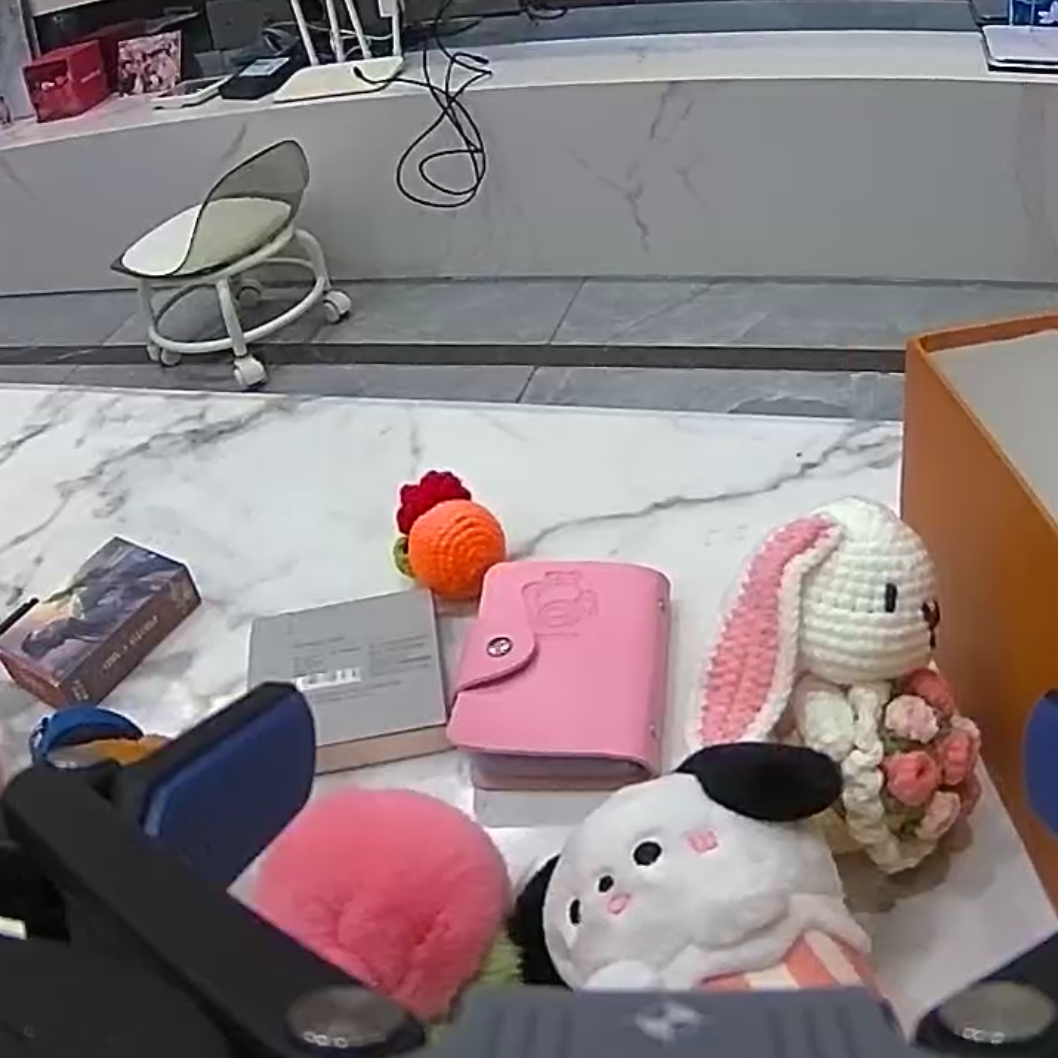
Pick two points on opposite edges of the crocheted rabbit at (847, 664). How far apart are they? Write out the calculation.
Physical span ≈ 9.2 cm
Opposite edges: (740, 586), (977, 759)
Apparent span = √((977 - 740)² + (759 - 586)²) = 293 px
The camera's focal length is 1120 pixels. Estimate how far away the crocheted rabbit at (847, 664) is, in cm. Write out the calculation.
Depth = focal length · physical span / apparent span = 1120 · 9.2 / 293 = 35.2 cm
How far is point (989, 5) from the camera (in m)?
1.60
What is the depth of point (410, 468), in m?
0.57
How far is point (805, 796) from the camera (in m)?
0.28
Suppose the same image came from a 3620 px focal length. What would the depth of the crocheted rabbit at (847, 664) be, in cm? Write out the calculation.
Depth = focal length · physical span / apparent span = 3620 · 9.2 / 293 = 113.7 cm
